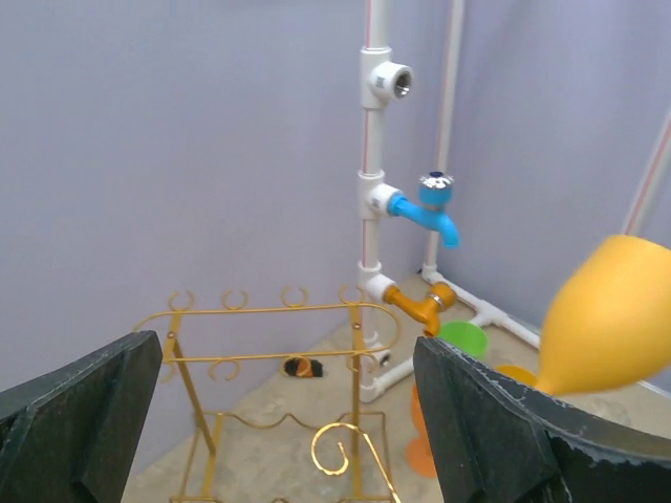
**Question:** Give the depth of the spot at (576, 214) relative to the camera. Tell me briefly.
**Answer:** 87cm from the camera.

**Question:** Am I right that the spot at (289, 236) is closer to the camera than the spot at (645, 440), or not?
**Answer:** Nope

**Question:** For the log: distance between the spot at (215, 478) and the spot at (289, 236)? Tell me briefly.
**Answer:** Close to 42cm.

**Question:** Going by depth from the camera, is the spot at (457, 81) the nearer one relative to the spot at (137, 231)?
**Answer:** Nope

**Question:** Please tell me the depth of the spot at (215, 478) as seen from the camera. Answer in a sentence.
**Answer:** The spot at (215, 478) sits about 73cm away.

**Question:** What's the as-the-crow-flies distance from the spot at (352, 218) to the spot at (137, 231)? Tell me briefly.
**Answer:** Around 44cm.

**Question:** What is the depth value of the spot at (352, 218)? Answer in a sentence.
**Answer:** It's roughly 90cm from the lens.

